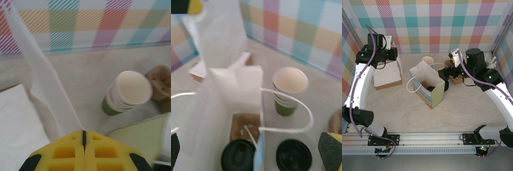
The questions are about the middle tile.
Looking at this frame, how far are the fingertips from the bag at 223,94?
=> Approx. 28.9 cm
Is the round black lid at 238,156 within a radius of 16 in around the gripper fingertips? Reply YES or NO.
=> YES
